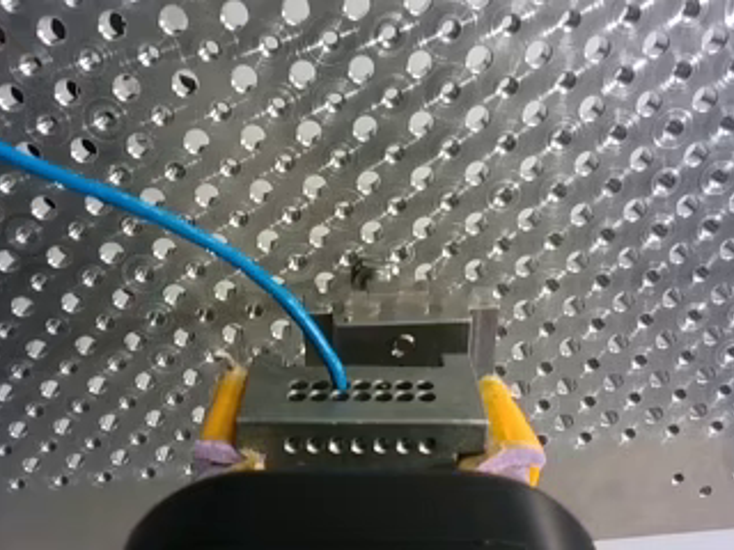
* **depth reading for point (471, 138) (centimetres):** 24.7
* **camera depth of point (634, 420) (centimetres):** 30.8
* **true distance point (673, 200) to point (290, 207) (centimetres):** 14.3
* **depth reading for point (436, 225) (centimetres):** 26.2
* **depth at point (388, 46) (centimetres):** 23.2
